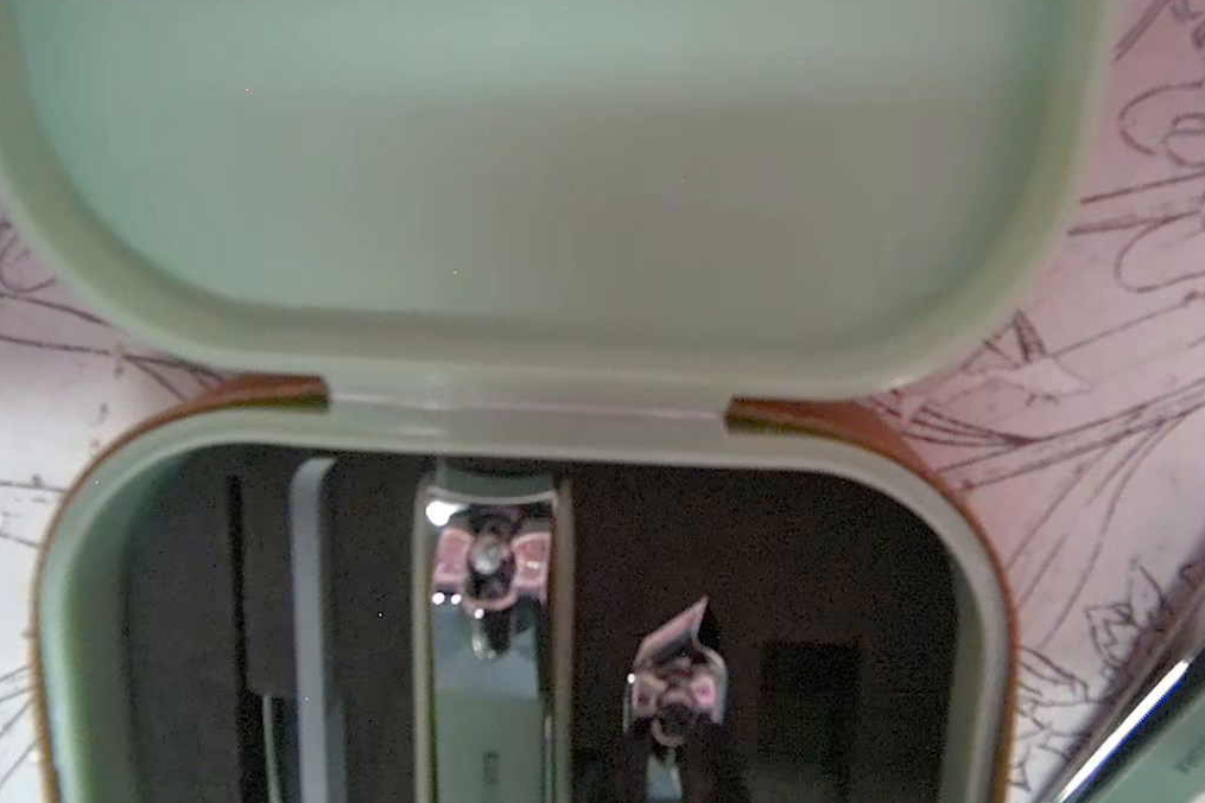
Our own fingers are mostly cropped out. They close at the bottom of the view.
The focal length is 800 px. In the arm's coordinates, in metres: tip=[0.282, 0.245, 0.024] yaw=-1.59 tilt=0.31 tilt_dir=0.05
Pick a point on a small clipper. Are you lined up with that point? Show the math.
Small clipper: at (672, 682)
Going straight down, the gripper lands at: (670, 762)
Gap right in the picture ~ 0.000 m
Gap up in the picture ~ 0.009 m
Picture right, in the arm's axes = (cos(yaw), sin(yaw)) = (cos(-1.59), sin(-1.59)) = (-0.019, -1.000)
Picture up, in the arm's axes = (-sin(yaw), cos(yaw)) = (1.000, -0.019)
Move = gap right * picture right + gap up * picture up = 0.000 * (-0.019, -1.000) + 0.009 * (1.000, -0.019) = (0.009, 0.000) m
New position = tip + move = (0.282, 0.245) + (0.009, 0.000) = (0.291, 0.245) m
Length of the move = sqrt(0.009**2 + 0.000**2) = 0.009 m
Lined up (within 0.02 m)? 0.009 < 0.02, so yes
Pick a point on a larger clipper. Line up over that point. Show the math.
Larger clipper: at (488, 735)
Going straight down, the gripper lands at: (670, 762)
Gap right in the picture ~ -0.022 m
Gap up in the picture ~ 0.004 m
Picture right, in the arm's axes = (cos(yaw), sin(yaw)) = (cos(-1.59), sin(-1.59)) = (-0.019, -1.000)
Picture up, in the arm's axes = (-sin(yaw), cos(yaw)) = (1.000, -0.019)
Move = gap right * picture right + gap up * picture up = -0.022 * (-0.019, -1.000) + 0.004 * (1.000, -0.019) = (0.004, 0.022) m
New position = tip + move = (0.282, 0.245) + (0.004, 0.022) = (0.286, 0.267) m
Length of the move = sqrt(0.004**2 + 0.022**2) = 0.022 m
Lined up to begin with (within 0.02 m)? 0.022 >= 0.02, so no
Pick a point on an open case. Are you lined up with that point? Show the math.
Open case: at (981, 611)
Going straight down, the gripper lands at: (670, 762)
Gap right in the picture ~ 0.035 m
Gap up in the picture ~ 0.021 m
Picture right, in the arm's axes = (cos(yaw), sin(yaw)) = (cos(-1.59), sin(-1.59)) = (-0.019, -1.000)
Picture up, in the arm's axes = (-sin(yaw), cos(yaw)) = (1.000, -0.019)
Move = gap right * picture right + gap up * picture up = 0.035 * (-0.019, -1.000) + 0.021 * (1.000, -0.019) = (0.020, -0.035) m
New position = tip + move = (0.282, 0.245) + (0.020, -0.035) = (0.302, 0.210) m
Length of the move = sqrt(0.020**2 + (-0.035)**2) = 0.040 m
Lined up (within 0.02 m)? 0.040 >= 0.02, so no
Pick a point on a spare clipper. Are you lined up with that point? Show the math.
Spare clipper: at (1194, 694)
Going straight down, the gripper lands at: (670, 762)
Gap right in the picture ~ 0.066 m
Gap up in the picture ~ 0.005 m
Picture right, in the arm's axes = (cos(yaw), sin(yaw)) = (cos(-1.59), sin(-1.59)) = (-0.019, -1.000)
Picture up, in the arm's axes = (-sin(yaw), cos(yaw)) = (1.000, -0.019)
Move = gap right * picture right + gap up * picture up = 0.066 * (-0.019, -1.000) + 0.005 * (1.000, -0.019) = (0.004, -0.066) m
New position = tip + move = (0.282, 0.245) + (0.004, -0.066) = (0.286, 0.179) m
Length of the move = sqrt(0.004**2 + (-0.066)**2) = 0.066 m
Lined up (within 0.02 m)? 0.066 >= 0.02, so no
